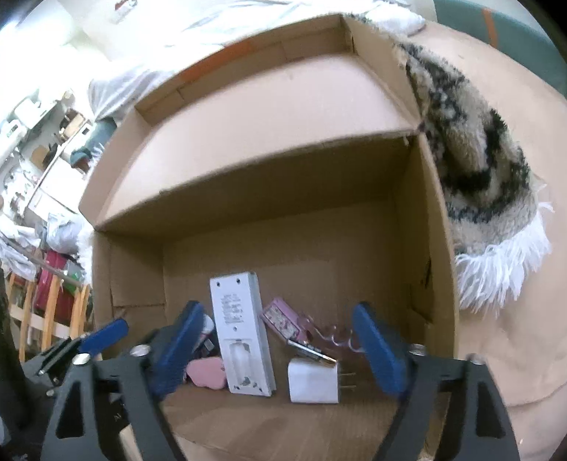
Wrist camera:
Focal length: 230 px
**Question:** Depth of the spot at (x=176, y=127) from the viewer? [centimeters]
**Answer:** 20.0

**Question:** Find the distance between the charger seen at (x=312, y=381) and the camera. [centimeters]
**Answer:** 15.3

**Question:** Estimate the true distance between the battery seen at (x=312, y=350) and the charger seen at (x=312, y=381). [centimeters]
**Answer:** 2.8

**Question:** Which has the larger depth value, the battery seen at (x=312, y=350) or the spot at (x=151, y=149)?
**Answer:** spot at (x=151, y=149)

